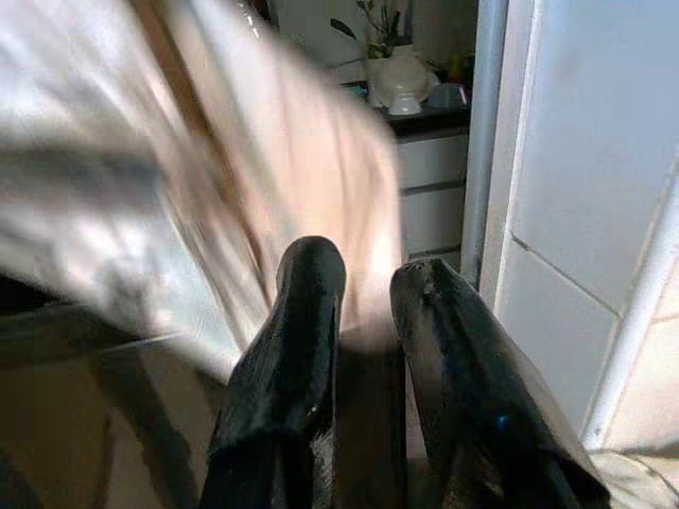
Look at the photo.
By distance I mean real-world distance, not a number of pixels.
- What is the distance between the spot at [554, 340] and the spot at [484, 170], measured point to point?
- 5.2 inches
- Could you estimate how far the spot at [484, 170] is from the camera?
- 12.8 inches
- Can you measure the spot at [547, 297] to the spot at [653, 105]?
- 5.5 inches
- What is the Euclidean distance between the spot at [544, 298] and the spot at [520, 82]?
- 5.8 inches
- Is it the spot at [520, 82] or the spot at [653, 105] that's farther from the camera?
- the spot at [520, 82]
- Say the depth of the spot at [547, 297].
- 11.7 inches
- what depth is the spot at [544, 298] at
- 11.8 inches
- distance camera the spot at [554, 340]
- 11.8 inches
